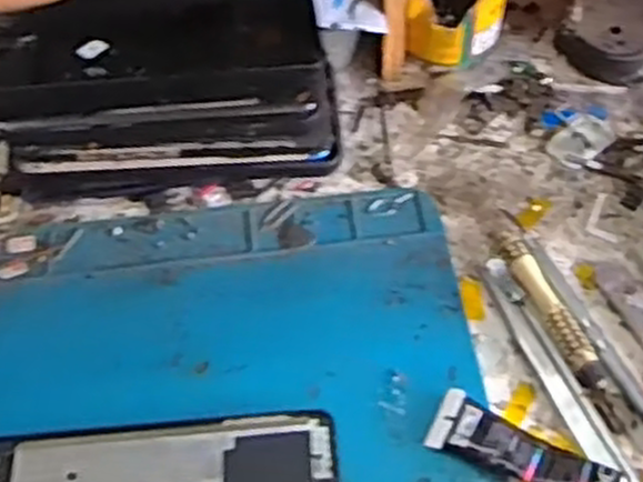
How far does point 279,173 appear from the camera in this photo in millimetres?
493

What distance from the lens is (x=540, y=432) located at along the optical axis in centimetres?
40.4

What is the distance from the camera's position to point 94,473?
1.294 ft

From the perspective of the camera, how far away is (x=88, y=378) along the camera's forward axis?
429mm

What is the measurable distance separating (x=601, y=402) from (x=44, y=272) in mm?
285

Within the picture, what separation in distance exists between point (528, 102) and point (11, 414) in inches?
12.93

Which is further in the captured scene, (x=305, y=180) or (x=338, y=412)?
(x=305, y=180)

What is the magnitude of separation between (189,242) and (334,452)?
140mm

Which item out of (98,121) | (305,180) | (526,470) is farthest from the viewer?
(305,180)

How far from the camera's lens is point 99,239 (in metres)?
0.473

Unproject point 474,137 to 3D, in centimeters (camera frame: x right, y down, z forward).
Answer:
(9.1, -6.2, 50.7)

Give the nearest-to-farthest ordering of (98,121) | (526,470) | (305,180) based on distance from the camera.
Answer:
(526,470)
(98,121)
(305,180)

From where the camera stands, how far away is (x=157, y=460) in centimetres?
39.4

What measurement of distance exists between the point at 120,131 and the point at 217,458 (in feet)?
0.533

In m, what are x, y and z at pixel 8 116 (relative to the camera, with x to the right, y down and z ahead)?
(-0.148, -0.060, 0.429)

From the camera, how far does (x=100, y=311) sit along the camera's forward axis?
44.7 cm

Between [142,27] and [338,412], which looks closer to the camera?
[338,412]

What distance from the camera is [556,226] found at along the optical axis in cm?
46.9

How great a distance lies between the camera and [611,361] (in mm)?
415

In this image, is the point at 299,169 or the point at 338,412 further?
the point at 299,169

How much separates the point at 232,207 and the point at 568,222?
0.183 metres

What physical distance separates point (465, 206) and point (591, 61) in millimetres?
141

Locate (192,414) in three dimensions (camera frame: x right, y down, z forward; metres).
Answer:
(-0.058, 0.080, 0.416)
